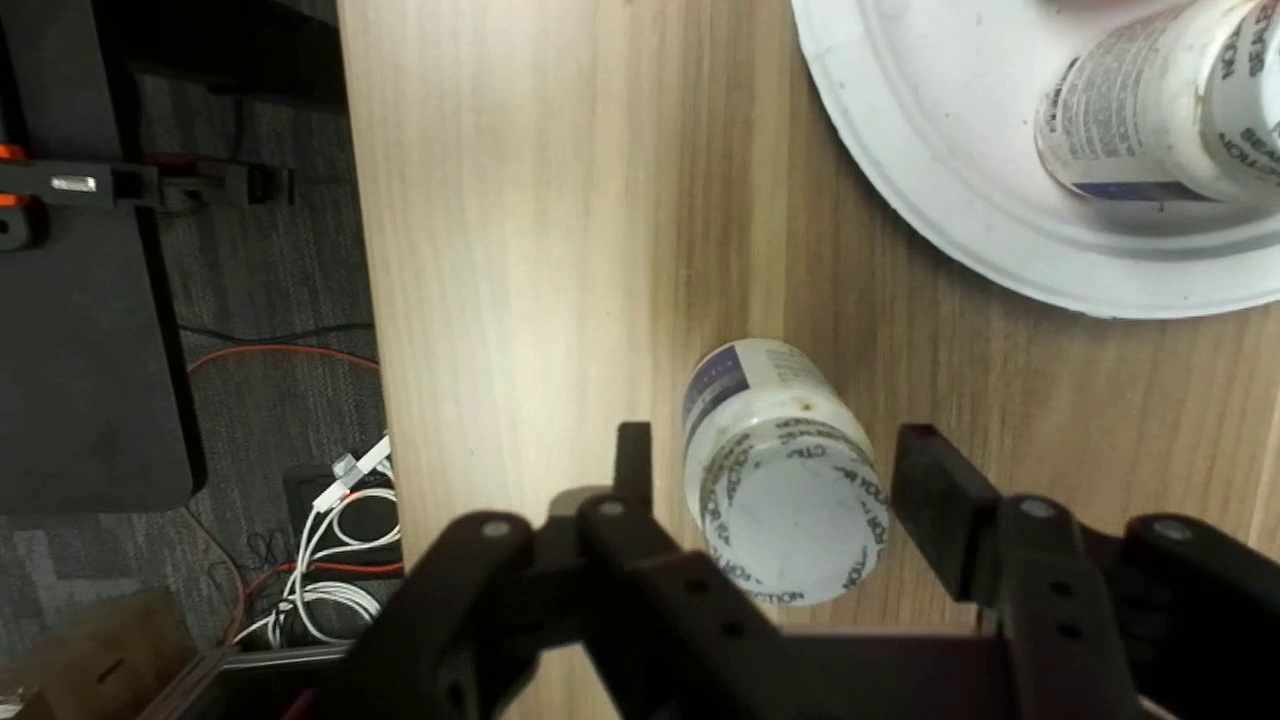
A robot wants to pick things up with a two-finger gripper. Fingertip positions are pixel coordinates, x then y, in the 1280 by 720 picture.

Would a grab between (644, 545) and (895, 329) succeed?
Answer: Yes

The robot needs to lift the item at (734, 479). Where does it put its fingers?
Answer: [[647, 498], [902, 412]]

